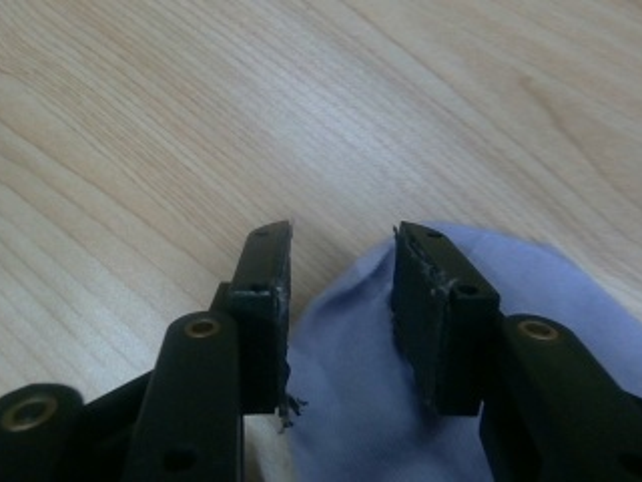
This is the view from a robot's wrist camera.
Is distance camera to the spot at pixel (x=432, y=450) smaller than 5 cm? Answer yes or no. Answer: no
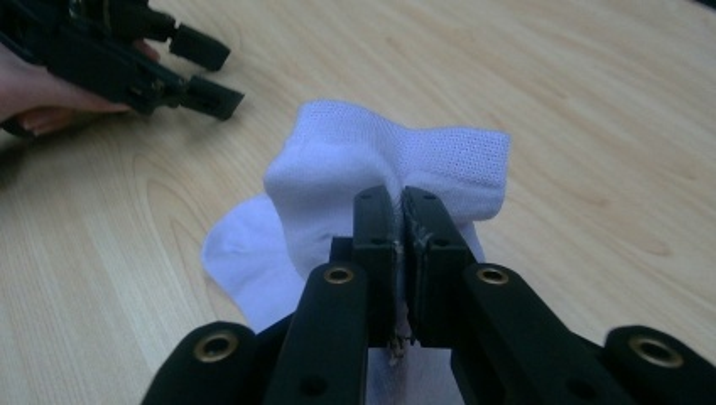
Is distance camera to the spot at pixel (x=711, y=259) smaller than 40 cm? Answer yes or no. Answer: yes
